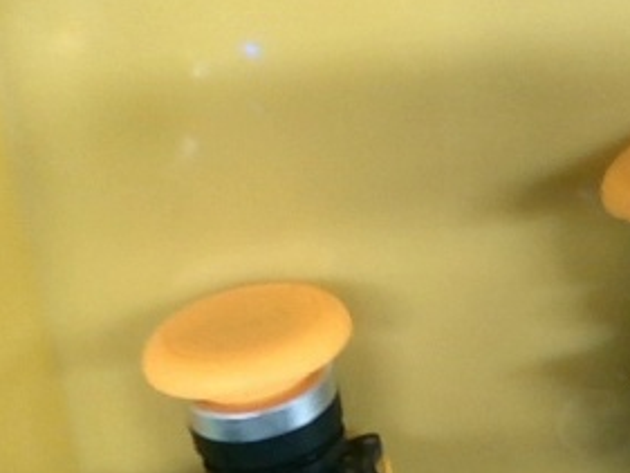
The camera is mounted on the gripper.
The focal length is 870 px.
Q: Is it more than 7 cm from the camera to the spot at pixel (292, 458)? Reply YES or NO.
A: YES
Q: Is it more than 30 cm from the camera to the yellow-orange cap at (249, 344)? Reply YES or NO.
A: NO
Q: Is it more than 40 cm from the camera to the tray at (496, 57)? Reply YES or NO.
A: NO
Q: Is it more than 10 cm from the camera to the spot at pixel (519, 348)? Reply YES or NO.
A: YES
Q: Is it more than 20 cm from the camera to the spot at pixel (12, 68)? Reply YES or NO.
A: NO
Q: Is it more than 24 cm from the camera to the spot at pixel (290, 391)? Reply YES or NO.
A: NO
